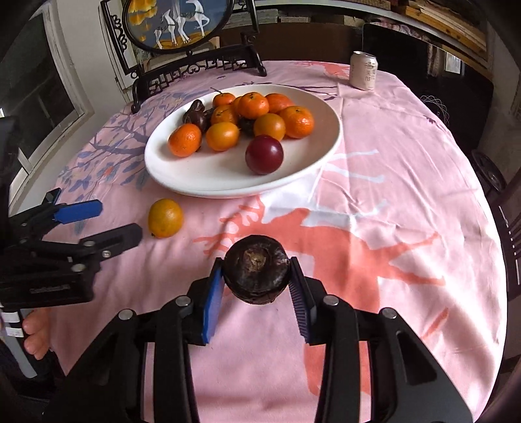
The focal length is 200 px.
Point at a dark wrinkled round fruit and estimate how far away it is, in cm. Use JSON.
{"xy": [256, 266], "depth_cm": 10.6}
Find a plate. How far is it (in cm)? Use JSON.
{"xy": [207, 173], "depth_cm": 21.7}
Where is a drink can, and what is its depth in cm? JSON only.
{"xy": [364, 63], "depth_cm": 29.3}
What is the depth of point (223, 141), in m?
0.22
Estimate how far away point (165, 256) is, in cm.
17.0
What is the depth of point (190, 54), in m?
0.40
